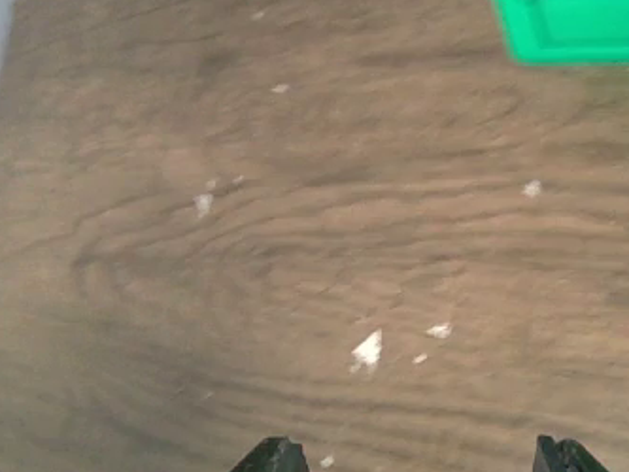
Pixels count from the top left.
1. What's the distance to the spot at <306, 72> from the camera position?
About 420 mm.
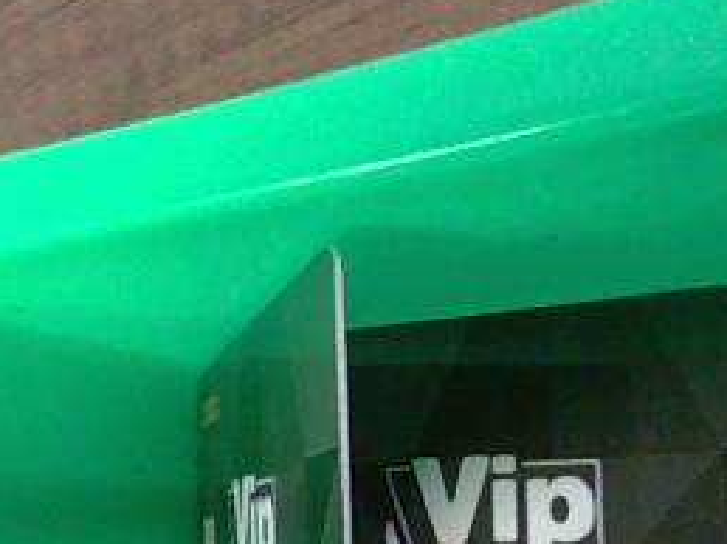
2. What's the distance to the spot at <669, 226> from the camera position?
About 111 mm.
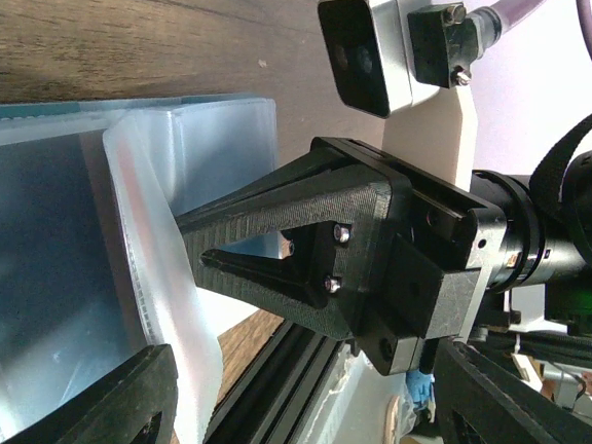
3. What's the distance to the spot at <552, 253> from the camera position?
About 168 mm.
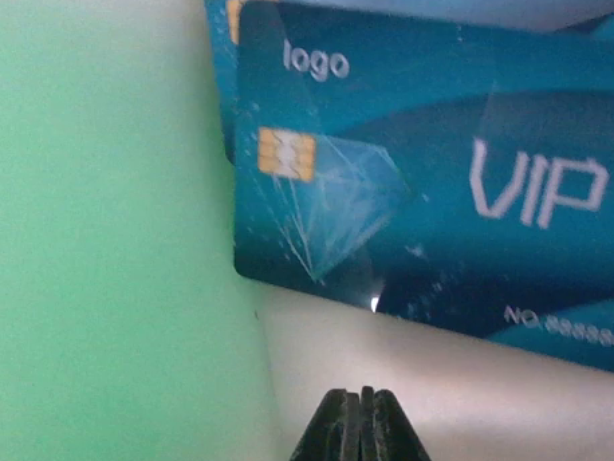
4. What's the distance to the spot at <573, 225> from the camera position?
About 84 mm.
